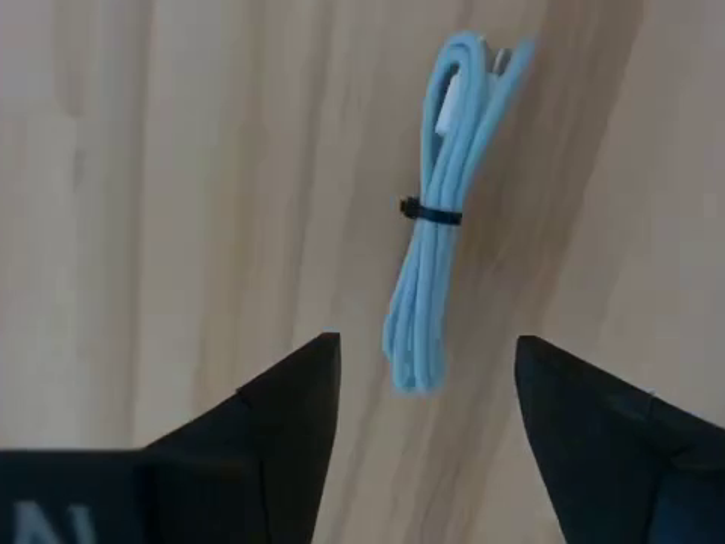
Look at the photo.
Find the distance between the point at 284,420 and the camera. The point at 284,420 appears at a camera distance of 6.7 cm.
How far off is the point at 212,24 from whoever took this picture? The point at 212,24 sits 15.1 cm from the camera.
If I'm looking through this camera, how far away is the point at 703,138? Looking through the camera, the point at 703,138 is about 14.3 cm away.
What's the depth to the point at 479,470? The distance between the lens and the point at 479,470 is 18.1 cm.
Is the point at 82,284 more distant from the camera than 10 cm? Yes.
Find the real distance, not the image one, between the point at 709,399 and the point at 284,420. The point at 284,420 lies at a distance from the point at 709,399 of about 16.6 cm.
